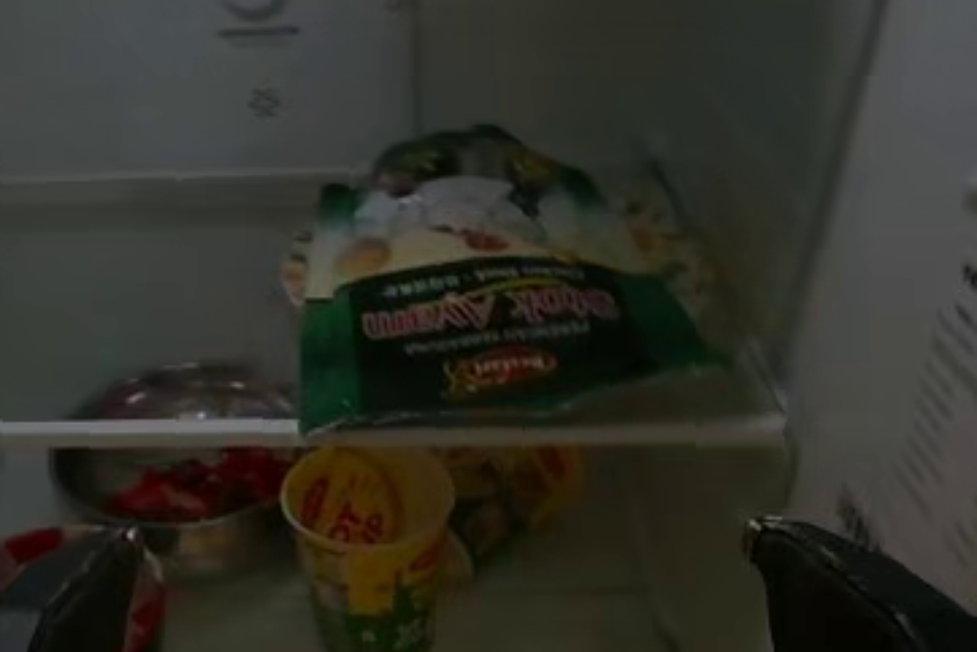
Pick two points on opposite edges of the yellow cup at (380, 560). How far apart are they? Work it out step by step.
Actual size ≈ 7.1 cm
Edge pixels: (301, 558), (445, 563)
Apparent size = sqrt((445 - 301)^2 + (563 - 558)^2) = 144 px
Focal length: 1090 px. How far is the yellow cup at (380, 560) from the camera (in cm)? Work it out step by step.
Depth = focal length * actual size / apparent size = 1090 * 7.1 / 144 = 53.7 cm
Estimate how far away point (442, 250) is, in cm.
44.6
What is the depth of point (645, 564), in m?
0.606
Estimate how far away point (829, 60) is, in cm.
35.3
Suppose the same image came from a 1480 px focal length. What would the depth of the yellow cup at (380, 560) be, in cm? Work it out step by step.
Depth = focal length * actual size / apparent size = 1480 * 7.1 / 144 = 73.0 cm
